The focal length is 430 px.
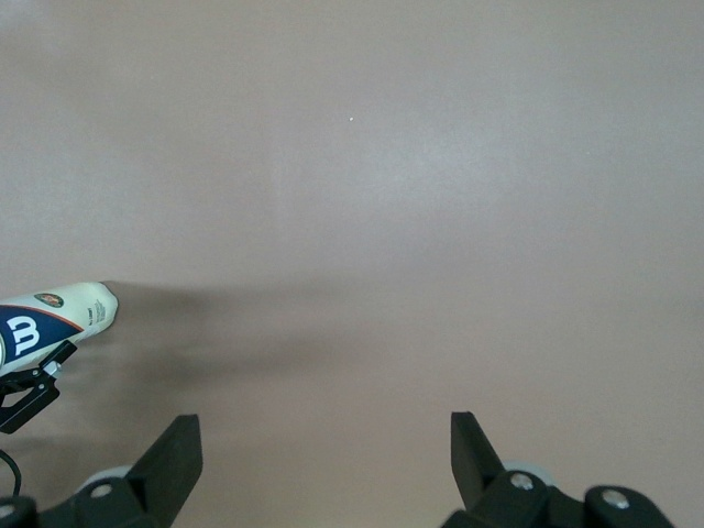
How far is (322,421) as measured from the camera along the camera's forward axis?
614 millimetres

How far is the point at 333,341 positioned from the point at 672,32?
61.1 centimetres

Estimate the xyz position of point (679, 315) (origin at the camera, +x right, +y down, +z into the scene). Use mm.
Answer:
(459, 70, 596)

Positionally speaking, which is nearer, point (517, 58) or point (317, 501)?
point (517, 58)

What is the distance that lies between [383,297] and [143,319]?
0.340 metres

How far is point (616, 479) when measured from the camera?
62.2 centimetres

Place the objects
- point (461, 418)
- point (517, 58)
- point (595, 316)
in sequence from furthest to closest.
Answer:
point (595, 316)
point (517, 58)
point (461, 418)

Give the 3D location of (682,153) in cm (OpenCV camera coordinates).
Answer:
(44.5, -15.3, 57.2)

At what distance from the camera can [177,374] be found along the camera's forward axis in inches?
23.91

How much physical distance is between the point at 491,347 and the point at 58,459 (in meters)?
0.652

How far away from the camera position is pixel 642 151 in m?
0.572

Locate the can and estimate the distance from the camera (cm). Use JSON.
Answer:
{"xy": [55, 314], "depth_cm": 46.8}

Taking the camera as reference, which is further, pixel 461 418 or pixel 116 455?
pixel 116 455

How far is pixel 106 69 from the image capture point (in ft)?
1.852

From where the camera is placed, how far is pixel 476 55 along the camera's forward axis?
22.04 inches

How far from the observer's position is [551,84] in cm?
56.3

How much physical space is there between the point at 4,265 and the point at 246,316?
347 mm

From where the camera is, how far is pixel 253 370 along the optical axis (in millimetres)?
606
